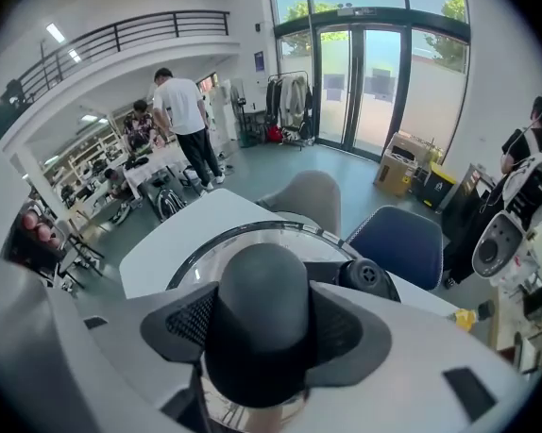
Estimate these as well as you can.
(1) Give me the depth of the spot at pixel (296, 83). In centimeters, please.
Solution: It's 246.6 centimeters away.
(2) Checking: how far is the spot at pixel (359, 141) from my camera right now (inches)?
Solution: Somewhere near 115.1 inches.
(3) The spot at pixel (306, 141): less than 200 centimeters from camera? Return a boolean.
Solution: false
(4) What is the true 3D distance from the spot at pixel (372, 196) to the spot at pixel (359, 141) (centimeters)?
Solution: Estimated: 178.2 centimeters.
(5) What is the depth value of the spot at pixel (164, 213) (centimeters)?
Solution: 161.3 centimeters or so.
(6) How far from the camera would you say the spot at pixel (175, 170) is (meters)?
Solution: That's 2.803 meters.
